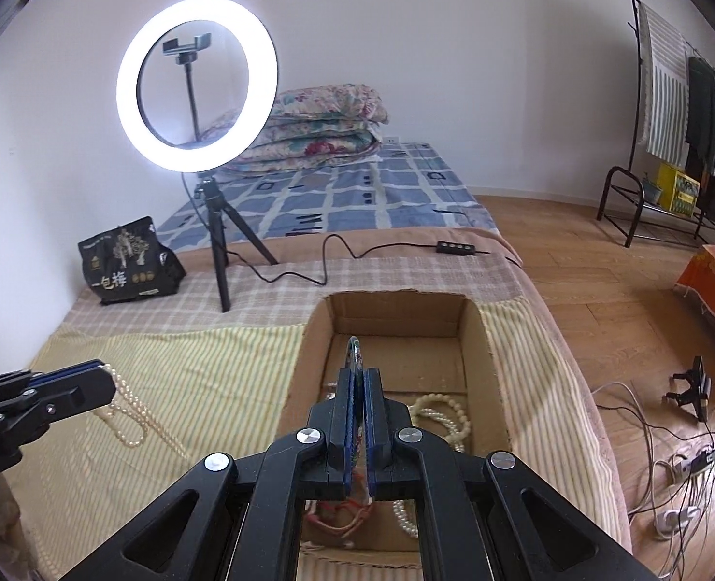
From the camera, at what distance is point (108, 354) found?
359 millimetres

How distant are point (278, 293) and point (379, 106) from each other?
0.869 metres

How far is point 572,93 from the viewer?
1082 millimetres

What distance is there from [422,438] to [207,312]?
0.439m

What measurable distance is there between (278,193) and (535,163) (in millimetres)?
1474

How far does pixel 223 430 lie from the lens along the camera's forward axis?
0.881 feet

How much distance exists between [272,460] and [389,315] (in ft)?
0.917

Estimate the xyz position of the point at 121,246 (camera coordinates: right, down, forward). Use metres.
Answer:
(-0.442, -0.087, 0.426)

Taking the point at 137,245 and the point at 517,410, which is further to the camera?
the point at 137,245

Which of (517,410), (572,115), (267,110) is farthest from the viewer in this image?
(572,115)

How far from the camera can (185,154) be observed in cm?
33.7

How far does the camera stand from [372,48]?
1.126 meters

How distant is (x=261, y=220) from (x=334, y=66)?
1.081 metres

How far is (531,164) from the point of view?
4.671ft

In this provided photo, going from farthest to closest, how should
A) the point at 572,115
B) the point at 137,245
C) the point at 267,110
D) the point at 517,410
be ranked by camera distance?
the point at 572,115
the point at 137,245
the point at 267,110
the point at 517,410

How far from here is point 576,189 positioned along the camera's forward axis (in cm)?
145.0

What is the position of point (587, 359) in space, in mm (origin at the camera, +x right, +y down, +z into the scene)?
(660, 190, 648)

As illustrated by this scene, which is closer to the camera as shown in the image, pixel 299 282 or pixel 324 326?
pixel 324 326

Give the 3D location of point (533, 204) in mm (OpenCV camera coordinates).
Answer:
(1023, -509, 1467)

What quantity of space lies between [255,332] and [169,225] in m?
0.702

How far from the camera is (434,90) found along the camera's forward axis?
4.088 ft

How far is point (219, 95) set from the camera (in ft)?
3.695

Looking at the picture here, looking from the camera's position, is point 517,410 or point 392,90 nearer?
point 517,410
